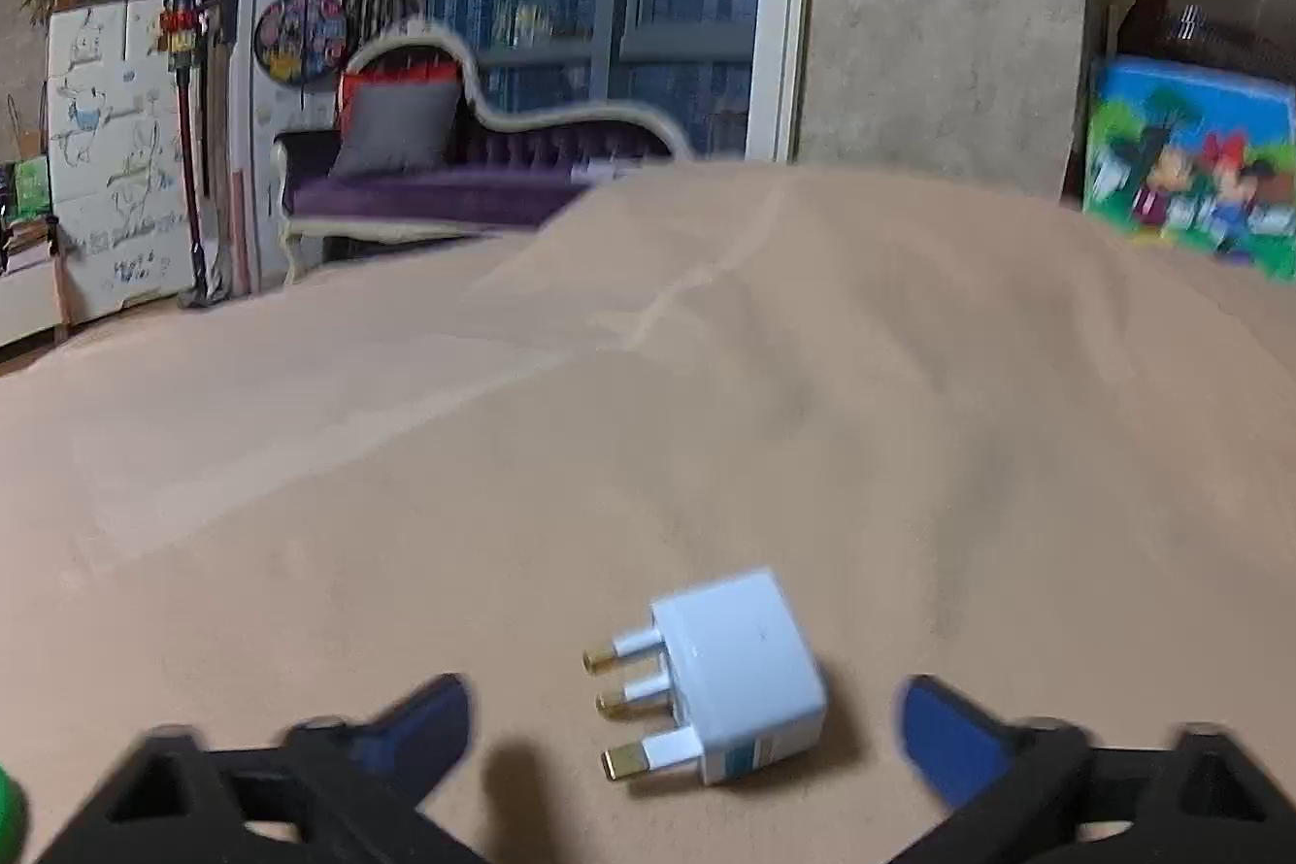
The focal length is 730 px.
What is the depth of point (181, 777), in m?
0.07
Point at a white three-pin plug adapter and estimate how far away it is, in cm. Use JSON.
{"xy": [736, 691], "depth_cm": 14.3}
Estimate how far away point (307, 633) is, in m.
0.19
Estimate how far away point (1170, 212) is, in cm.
58.7
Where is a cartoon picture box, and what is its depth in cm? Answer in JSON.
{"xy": [1199, 166], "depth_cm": 56.2}
